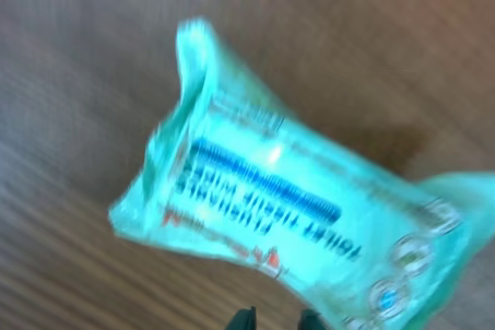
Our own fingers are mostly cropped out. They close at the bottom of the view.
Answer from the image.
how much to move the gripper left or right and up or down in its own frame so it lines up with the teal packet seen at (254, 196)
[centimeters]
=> 0.7 cm to the left, 2.7 cm up.
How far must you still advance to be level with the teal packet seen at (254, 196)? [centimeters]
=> Approximately 2.5 cm.
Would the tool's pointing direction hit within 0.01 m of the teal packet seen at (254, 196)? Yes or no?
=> No.
